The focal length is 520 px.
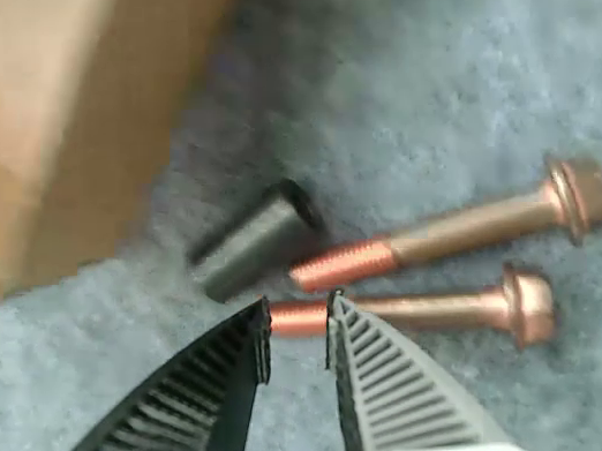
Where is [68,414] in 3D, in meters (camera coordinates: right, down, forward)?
(-0.078, 0.064, 0.174)

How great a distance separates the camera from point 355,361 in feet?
0.339

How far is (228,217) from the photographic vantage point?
0.147 metres

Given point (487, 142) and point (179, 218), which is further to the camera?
point (179, 218)

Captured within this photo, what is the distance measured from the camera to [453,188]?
130 millimetres

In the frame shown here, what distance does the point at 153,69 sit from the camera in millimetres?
118

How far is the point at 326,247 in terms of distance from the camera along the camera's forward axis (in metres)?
0.141

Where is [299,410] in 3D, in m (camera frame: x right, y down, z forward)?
(-0.001, 0.054, 0.151)

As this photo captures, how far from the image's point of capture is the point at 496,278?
0.130 meters

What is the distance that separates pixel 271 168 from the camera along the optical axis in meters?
0.142

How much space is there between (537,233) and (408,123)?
4.0cm

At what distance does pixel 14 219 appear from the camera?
0.141m

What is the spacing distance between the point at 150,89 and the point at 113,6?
0.091 feet

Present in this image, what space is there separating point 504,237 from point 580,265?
2.0cm

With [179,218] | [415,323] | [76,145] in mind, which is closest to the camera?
[76,145]

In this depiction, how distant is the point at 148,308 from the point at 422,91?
101 millimetres

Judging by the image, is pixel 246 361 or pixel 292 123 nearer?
pixel 246 361

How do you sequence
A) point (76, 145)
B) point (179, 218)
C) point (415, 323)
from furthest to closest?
point (179, 218)
point (415, 323)
point (76, 145)

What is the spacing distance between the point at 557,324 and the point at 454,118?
5.6cm

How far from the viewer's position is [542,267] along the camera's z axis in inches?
4.99

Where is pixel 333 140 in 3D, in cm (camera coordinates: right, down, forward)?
(0.9, -2.2, 13.6)
